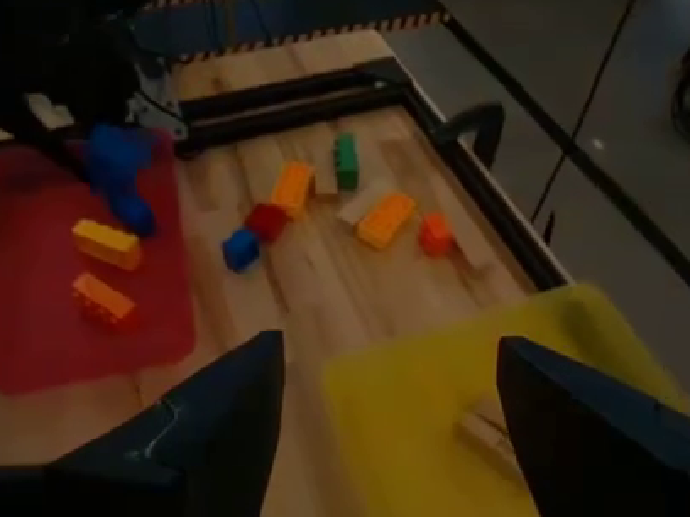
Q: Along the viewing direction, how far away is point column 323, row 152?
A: 26.2 in.
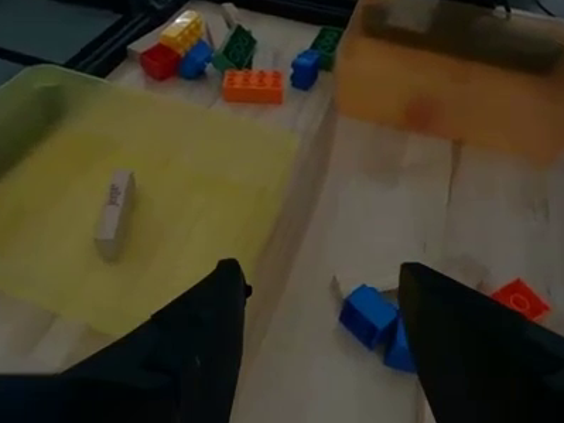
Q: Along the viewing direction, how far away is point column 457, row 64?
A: 22.5 in.
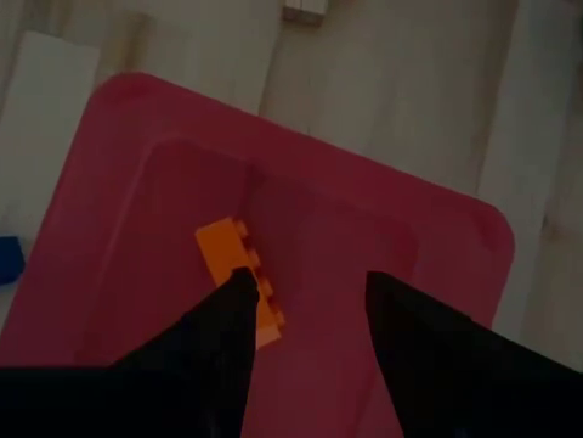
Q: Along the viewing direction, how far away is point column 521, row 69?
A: 9.7 in.
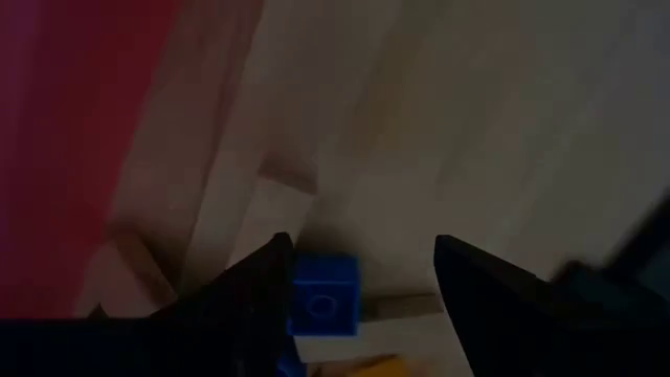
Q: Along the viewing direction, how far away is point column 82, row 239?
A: 6.3 in.
